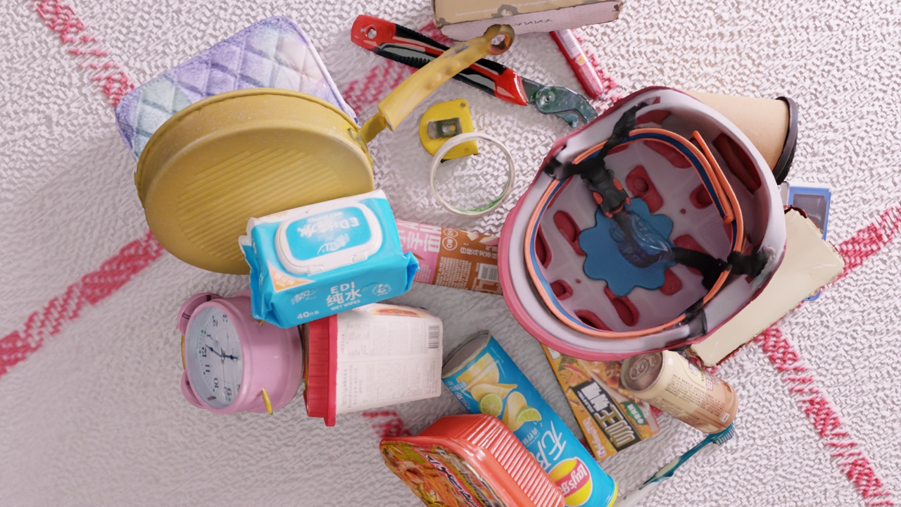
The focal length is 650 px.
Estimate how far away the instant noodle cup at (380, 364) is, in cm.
61.8
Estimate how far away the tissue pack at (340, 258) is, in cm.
55.0
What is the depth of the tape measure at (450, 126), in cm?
64.1
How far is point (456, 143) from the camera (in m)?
0.63
